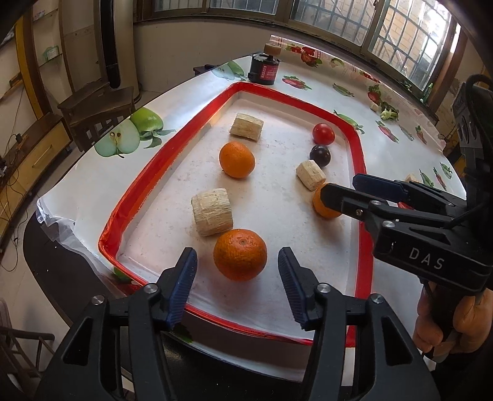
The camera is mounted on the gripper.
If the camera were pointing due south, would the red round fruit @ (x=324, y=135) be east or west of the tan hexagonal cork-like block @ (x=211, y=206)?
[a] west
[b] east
[a]
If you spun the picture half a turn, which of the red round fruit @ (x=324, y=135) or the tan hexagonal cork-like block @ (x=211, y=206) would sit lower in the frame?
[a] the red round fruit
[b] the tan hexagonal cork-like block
[a]
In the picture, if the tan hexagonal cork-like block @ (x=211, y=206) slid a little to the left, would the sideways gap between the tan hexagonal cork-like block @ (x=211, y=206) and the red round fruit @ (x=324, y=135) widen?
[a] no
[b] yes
[b]
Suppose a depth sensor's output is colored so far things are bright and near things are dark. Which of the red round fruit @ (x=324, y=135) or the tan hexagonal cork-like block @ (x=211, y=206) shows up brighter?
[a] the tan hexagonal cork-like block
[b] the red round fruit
[b]
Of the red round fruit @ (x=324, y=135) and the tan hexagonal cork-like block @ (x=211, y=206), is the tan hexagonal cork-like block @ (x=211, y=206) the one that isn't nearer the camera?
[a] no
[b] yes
[a]
